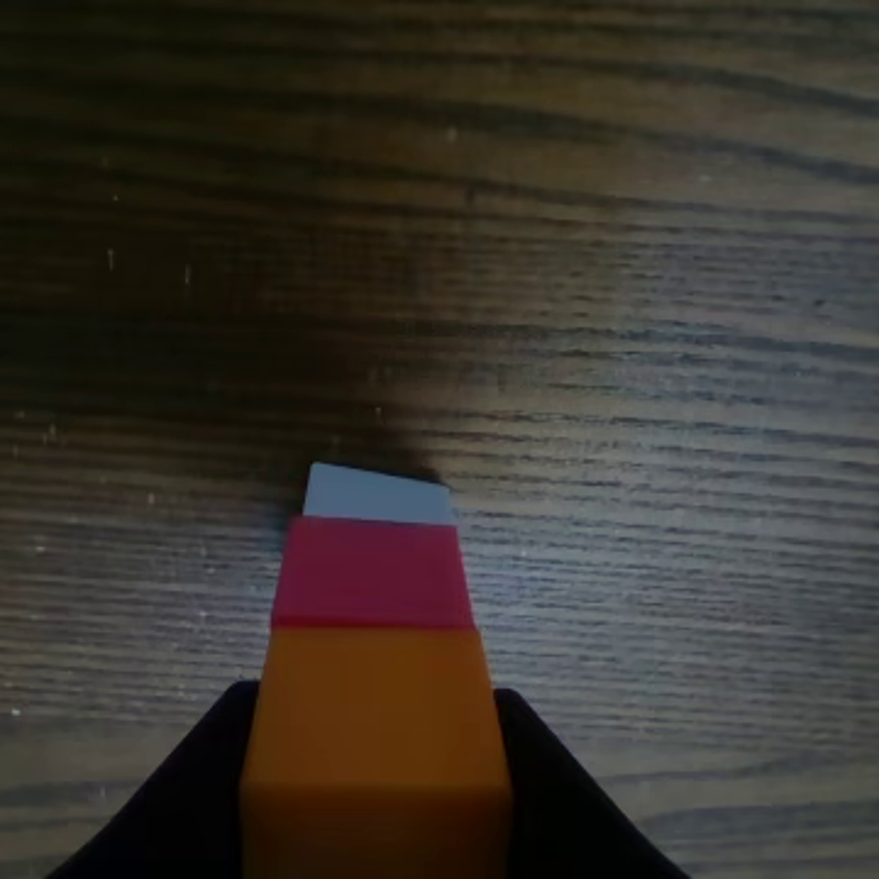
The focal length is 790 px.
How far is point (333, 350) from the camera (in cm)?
13.8
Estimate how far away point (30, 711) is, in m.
0.166
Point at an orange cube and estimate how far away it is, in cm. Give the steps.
Location: (372, 780)
Edges: (247, 753), (501, 753)
Apparent size = 501 − 247 = 254 px
True size ≈ 2.5 cm
Distance = focal length × true size / apparent size = 790 × 2.5 / 254 = 7.8 cm
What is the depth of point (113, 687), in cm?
16.4
